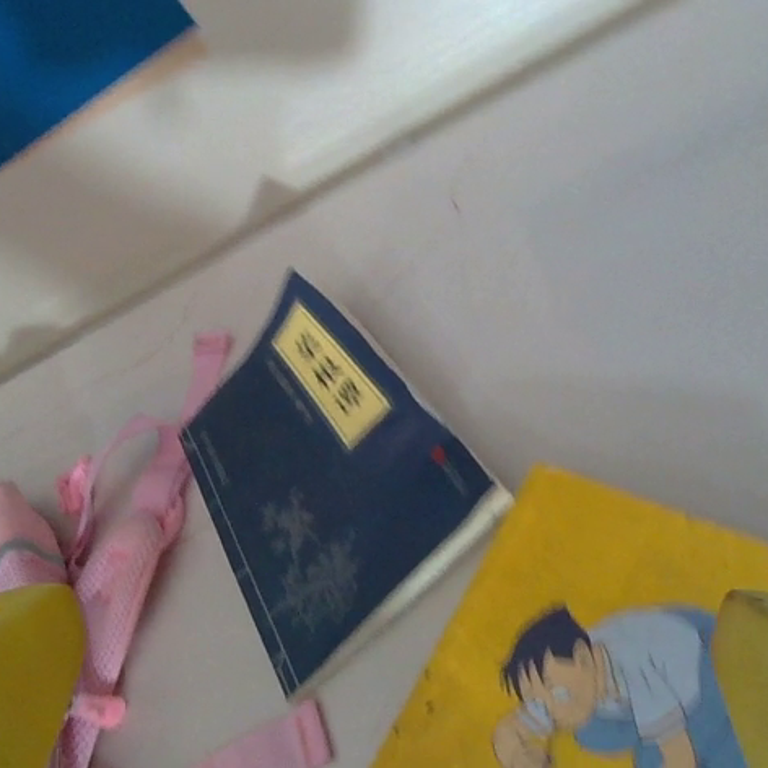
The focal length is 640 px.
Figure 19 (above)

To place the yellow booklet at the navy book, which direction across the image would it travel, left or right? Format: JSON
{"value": "left"}
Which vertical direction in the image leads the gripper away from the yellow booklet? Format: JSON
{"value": "up"}
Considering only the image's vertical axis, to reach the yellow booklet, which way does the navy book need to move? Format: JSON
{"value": "down"}
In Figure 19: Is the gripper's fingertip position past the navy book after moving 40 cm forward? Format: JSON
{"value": true}
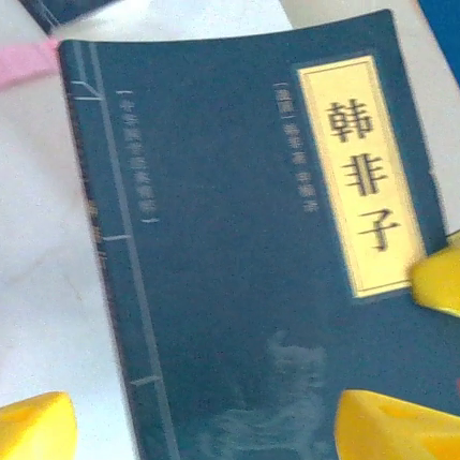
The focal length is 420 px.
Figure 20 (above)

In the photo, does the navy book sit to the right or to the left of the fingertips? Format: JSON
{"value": "right"}
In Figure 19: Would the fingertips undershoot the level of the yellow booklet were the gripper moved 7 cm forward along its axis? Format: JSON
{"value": true}
